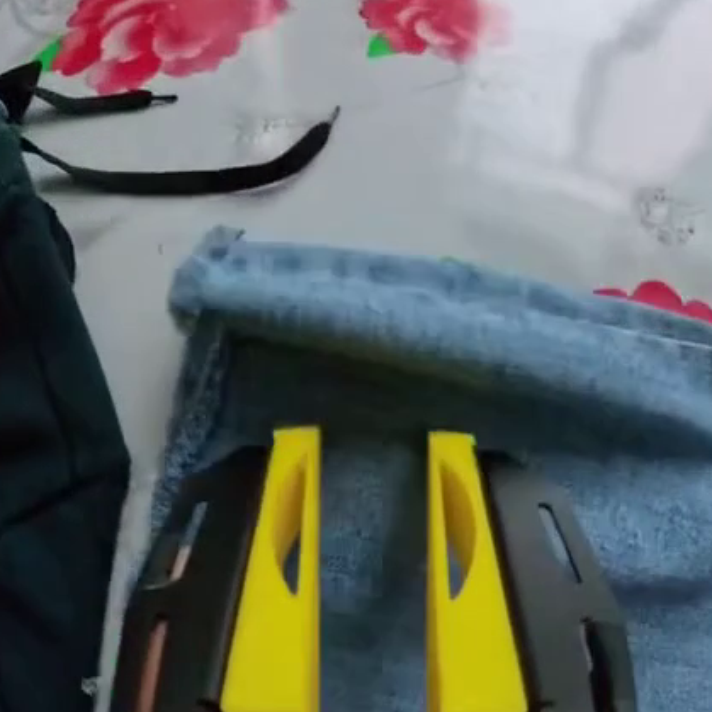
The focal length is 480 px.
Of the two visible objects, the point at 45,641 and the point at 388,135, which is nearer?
the point at 45,641

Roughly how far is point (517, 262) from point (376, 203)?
0.063m

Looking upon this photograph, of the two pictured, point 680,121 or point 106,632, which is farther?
point 680,121

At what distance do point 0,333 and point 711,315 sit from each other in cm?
30.2

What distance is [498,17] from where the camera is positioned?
226 mm

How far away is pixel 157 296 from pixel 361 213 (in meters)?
0.089

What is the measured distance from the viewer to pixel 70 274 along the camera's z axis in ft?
0.619

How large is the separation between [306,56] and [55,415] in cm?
19.9

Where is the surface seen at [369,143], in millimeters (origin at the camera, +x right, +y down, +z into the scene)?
(5, -94, 204)

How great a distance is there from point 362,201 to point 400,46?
0.321ft

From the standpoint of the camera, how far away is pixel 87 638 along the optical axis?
0.151 m

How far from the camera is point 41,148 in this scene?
0.211m

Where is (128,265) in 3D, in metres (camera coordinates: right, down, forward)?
(-0.096, -0.040, 0.192)

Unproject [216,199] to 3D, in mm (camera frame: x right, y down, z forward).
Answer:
(-59, -68, 198)

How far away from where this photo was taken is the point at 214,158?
0.204 metres

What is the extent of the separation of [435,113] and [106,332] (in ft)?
0.567

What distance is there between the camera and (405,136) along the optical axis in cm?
20.4

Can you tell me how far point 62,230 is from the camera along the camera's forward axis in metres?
0.191

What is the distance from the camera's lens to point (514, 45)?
0.221m

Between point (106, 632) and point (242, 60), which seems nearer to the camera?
point (106, 632)

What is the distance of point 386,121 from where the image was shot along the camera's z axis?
0.678ft
